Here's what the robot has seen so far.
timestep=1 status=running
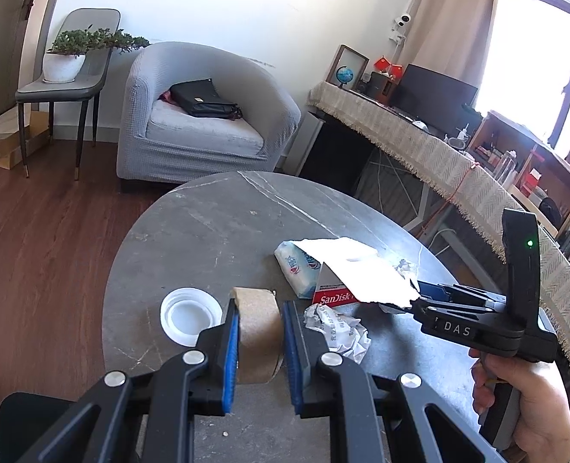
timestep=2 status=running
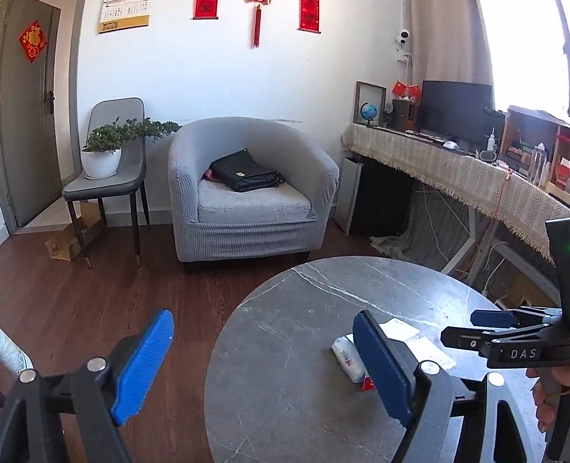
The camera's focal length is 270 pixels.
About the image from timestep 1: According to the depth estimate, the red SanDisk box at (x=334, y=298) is 19.2 cm from the camera.
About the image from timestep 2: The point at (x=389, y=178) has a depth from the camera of 157.4 cm.
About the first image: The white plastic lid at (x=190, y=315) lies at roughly 15.6 cm from the camera.
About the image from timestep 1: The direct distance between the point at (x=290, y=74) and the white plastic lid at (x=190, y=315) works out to 165.6 cm.
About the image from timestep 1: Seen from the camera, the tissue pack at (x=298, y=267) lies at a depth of 22.2 cm.
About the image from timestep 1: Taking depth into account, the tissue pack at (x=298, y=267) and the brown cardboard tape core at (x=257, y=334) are 12.0 cm apart.
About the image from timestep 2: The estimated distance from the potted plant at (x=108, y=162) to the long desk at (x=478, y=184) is 159.8 cm.
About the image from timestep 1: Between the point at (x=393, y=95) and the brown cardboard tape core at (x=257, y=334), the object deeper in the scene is the point at (x=393, y=95).
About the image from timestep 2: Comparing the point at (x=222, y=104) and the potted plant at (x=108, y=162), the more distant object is the point at (x=222, y=104).
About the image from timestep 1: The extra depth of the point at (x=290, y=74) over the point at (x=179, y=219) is 121.3 cm.
